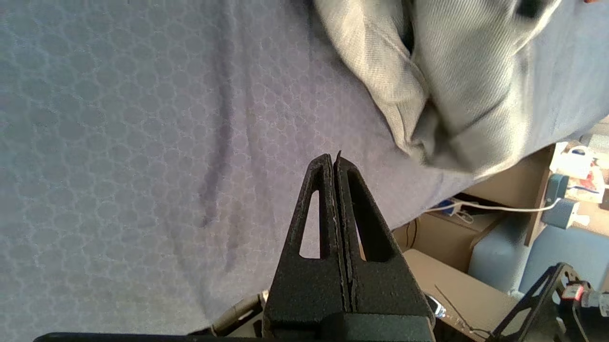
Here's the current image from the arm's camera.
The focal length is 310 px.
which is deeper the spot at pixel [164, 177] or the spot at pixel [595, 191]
The spot at pixel [595, 191]

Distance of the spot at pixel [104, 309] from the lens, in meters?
Around 0.140m

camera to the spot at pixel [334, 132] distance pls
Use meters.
Around 0.213m

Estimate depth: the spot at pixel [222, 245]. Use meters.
Around 0.178m

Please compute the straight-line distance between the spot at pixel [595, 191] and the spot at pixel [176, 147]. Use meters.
Around 1.479m

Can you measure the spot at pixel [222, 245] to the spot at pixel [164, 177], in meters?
Around 0.056m

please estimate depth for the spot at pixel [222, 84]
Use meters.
Around 0.150m

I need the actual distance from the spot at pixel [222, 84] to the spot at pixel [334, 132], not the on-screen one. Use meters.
Around 0.089m

